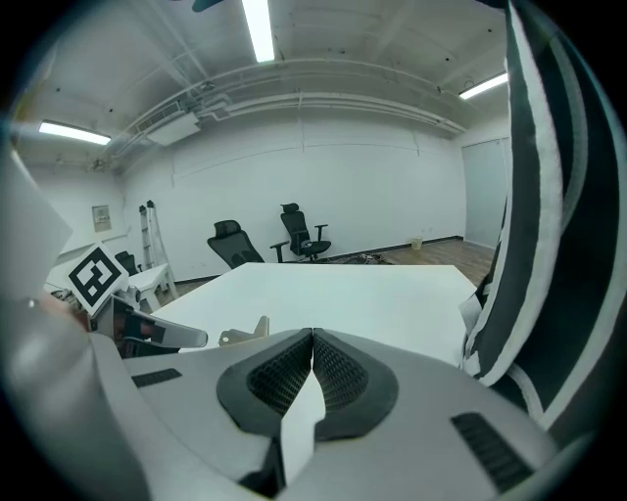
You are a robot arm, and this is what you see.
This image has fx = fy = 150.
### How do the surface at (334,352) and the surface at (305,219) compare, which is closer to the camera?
surface at (334,352)

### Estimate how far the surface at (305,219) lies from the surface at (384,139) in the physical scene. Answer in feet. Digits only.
7

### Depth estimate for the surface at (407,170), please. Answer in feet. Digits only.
8

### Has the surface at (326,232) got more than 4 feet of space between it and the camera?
Yes

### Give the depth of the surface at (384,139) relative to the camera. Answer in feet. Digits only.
8

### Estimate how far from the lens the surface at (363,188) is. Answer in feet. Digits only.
8

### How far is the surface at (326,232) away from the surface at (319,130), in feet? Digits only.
6

